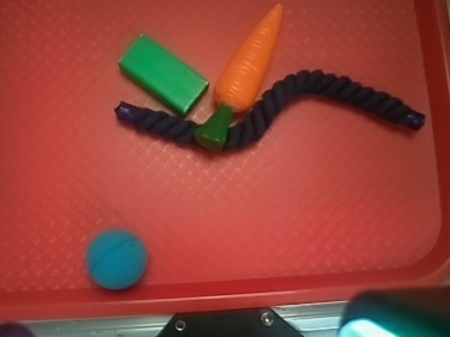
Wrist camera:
Ignore everything else; how wide is the blue ball at (116, 259) (millimetres)?
=> The width across the blue ball at (116, 259) works out to 40 millimeters.
Please determine how far apart the blue ball at (116, 259) and the red tray at (194, 295) are. (in millimetres)
=> The vector from the blue ball at (116, 259) to the red tray at (194, 295) has a length of 60 millimeters.
